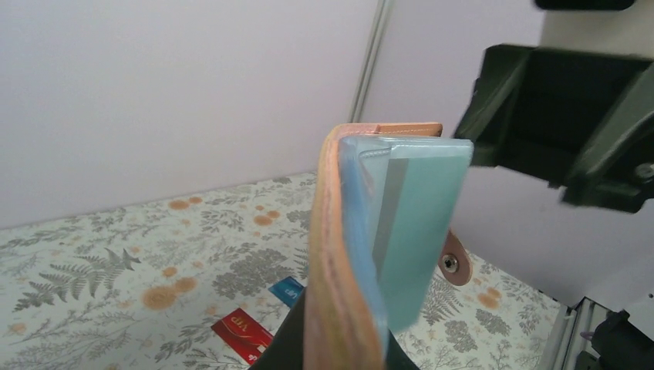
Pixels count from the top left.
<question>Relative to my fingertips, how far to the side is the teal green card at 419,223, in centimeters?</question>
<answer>right 3.2 cm</answer>
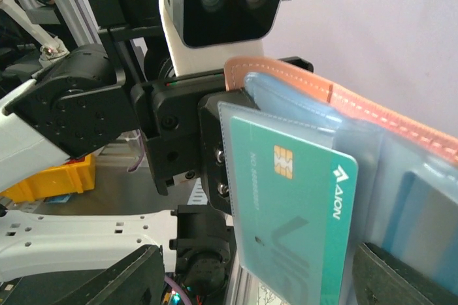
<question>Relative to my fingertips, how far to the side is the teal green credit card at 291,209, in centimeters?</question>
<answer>right 1.0 cm</answer>
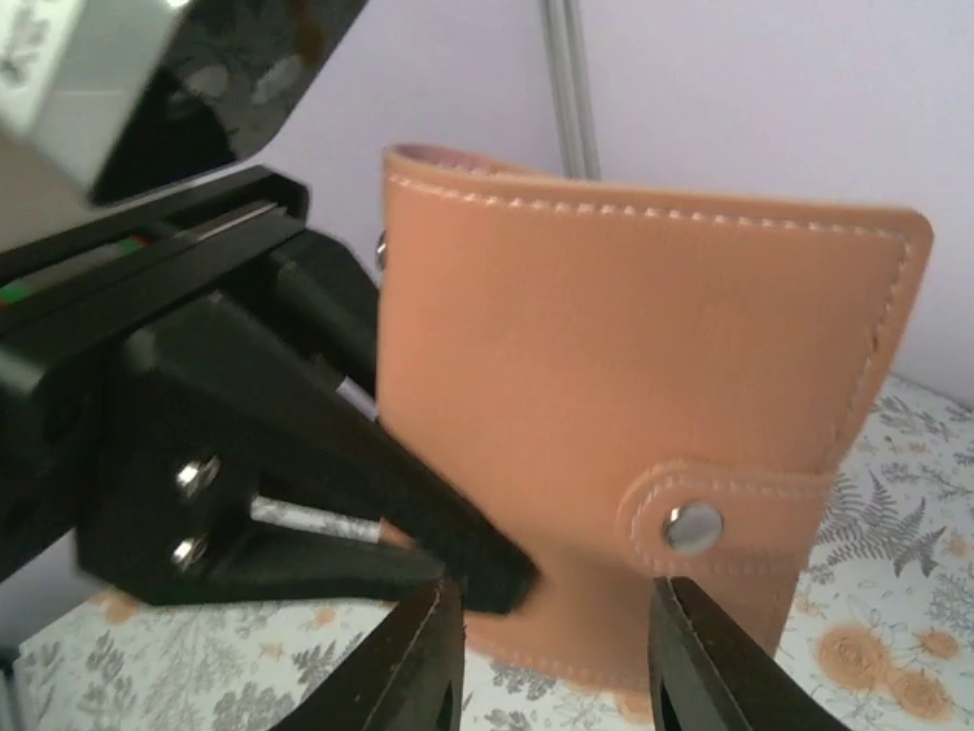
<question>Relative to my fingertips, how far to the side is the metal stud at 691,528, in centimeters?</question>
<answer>right 2.0 cm</answer>
